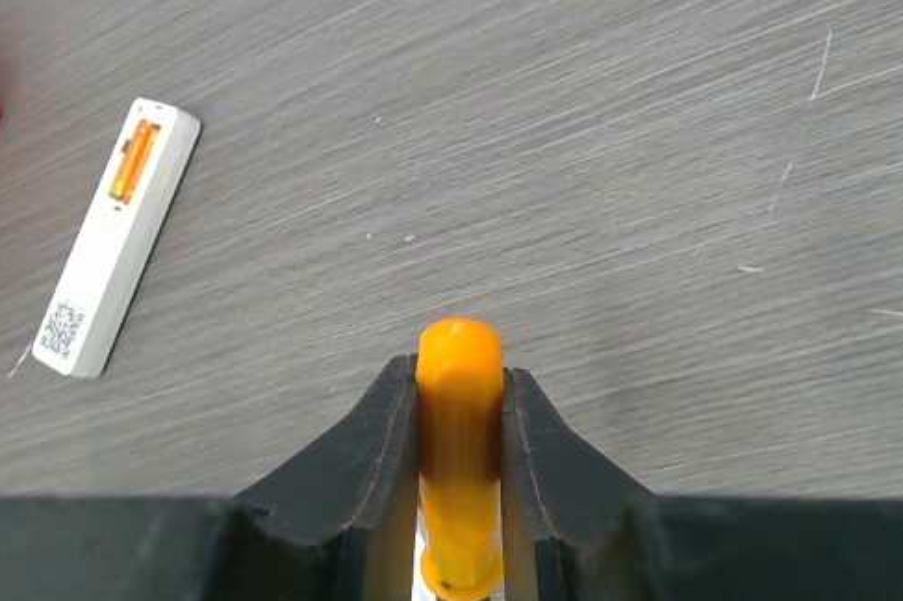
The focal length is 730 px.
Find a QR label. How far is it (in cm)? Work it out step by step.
Location: (62, 327)
Endpoints: (51, 351), (72, 305)
Size in the image = √((72 - 51)² + (351 - 305)²) = 51 px
True size ≈ 2.6 cm
Distance = focal length × true size / size in the image = 730 × 2.6 / 51 = 37.2 cm
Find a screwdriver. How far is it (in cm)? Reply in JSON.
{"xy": [460, 477], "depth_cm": 13.5}
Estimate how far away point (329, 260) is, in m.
0.34
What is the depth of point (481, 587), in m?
0.16
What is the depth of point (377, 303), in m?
0.32
